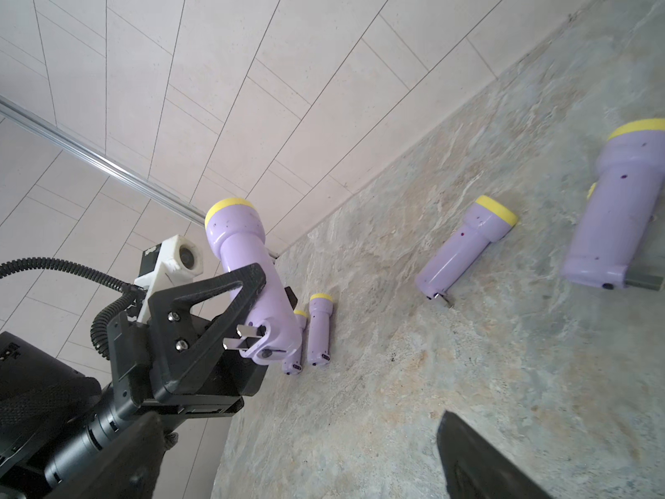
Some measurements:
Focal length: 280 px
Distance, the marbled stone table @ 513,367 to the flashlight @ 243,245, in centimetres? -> Approximately 26.7 cm
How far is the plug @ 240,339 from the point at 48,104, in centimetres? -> Approximately 90.3 cm
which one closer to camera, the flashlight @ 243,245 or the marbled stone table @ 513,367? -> The flashlight
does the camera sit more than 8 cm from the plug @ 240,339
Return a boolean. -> True
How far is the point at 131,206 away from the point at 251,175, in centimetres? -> Approximately 38.6 cm
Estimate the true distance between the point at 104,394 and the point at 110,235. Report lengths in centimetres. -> Approximately 72.5 cm
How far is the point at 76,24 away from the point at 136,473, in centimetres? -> Approximately 77.2 cm
